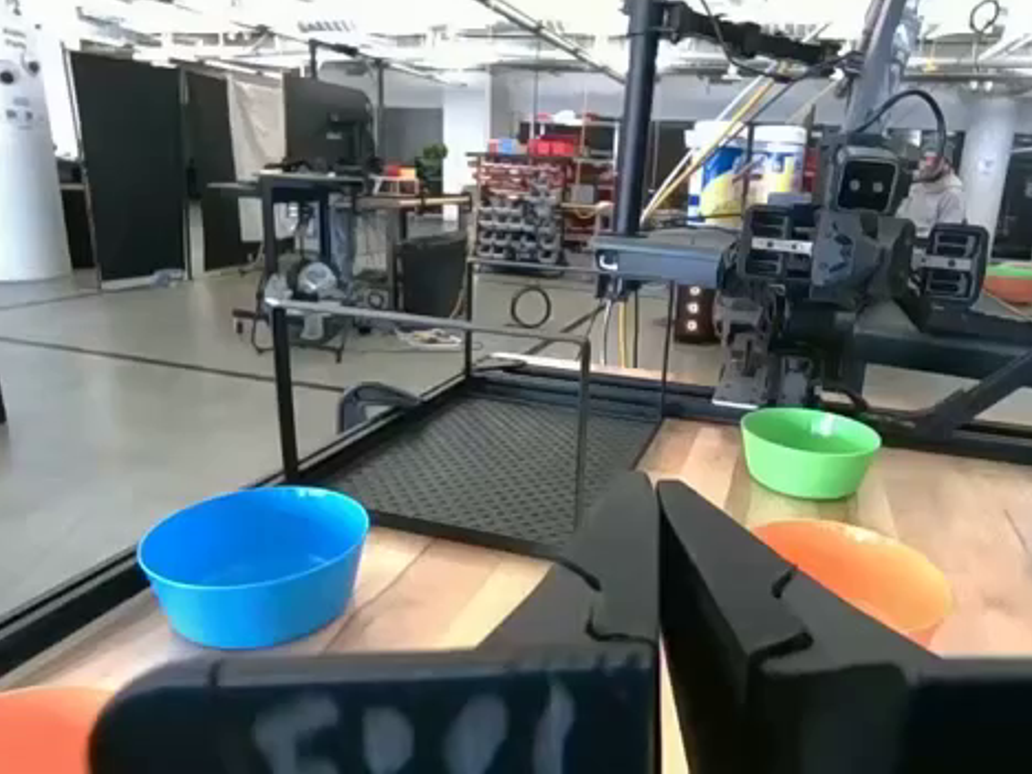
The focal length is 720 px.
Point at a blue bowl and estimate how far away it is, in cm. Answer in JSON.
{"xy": [250, 556], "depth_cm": 41.8}
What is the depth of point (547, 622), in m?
0.06
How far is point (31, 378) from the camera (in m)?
2.98
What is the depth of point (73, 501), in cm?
209.2
